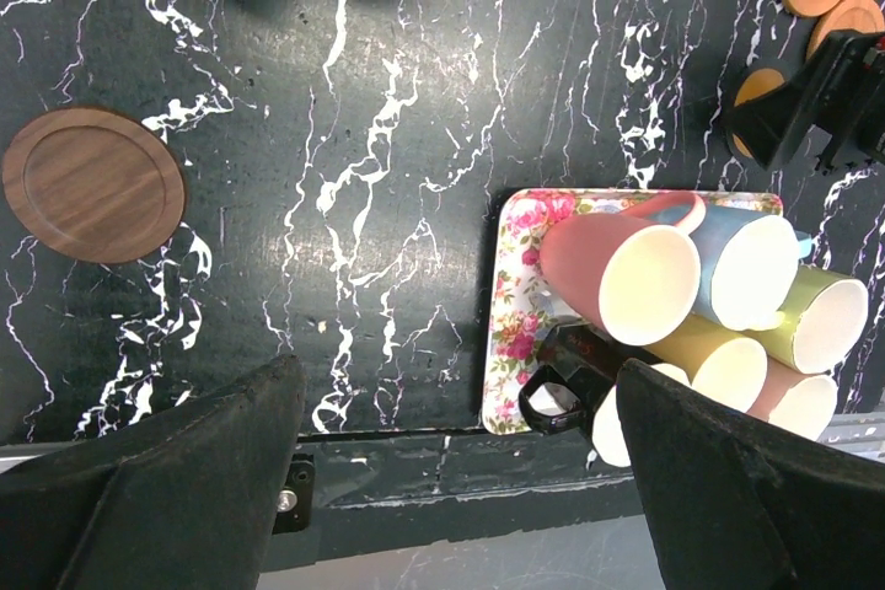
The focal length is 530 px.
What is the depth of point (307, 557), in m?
0.455
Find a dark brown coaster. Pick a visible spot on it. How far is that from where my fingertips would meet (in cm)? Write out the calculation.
Where the fingertips would meet: pixel (458, 363), depth ≈ 14.9 cm
Dark brown coaster: pixel (94, 184), depth ≈ 30.3 cm
Ahead = object depth - fingertip depth = 30.3 - 14.9 = 15.4 cm
Right of the fingertips ≈ -21.3 cm
Down from the fingertips ≈ -8.4 cm
Straight-line distance = √(ahead² + right² + down²) = √(15.4² + (-21.3)² + (-8.4)²) = 27.6 cm
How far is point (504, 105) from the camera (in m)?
0.382
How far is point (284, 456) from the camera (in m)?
0.133
